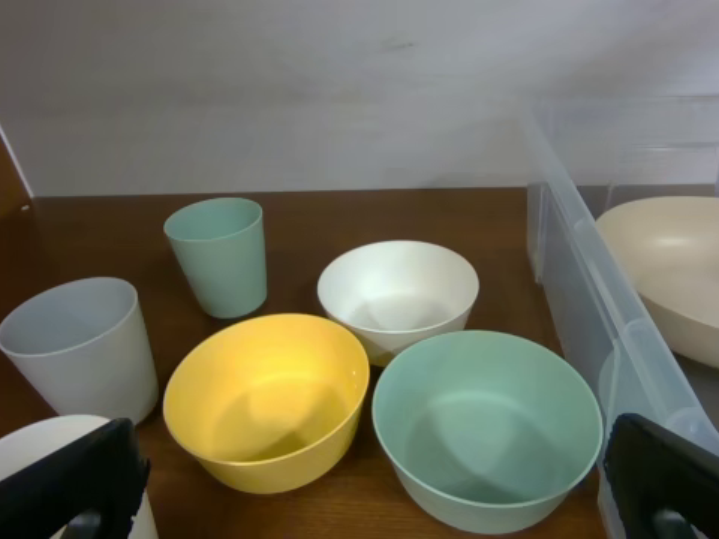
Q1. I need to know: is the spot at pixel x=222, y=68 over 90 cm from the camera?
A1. no

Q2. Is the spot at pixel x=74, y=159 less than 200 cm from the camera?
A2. yes

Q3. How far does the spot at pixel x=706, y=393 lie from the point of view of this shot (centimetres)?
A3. 30.4 cm

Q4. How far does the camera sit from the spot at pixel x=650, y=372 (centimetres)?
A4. 17.5 cm

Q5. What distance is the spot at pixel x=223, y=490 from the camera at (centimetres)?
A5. 28.1 cm

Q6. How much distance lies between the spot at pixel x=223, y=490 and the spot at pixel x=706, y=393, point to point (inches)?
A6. 12.1 in

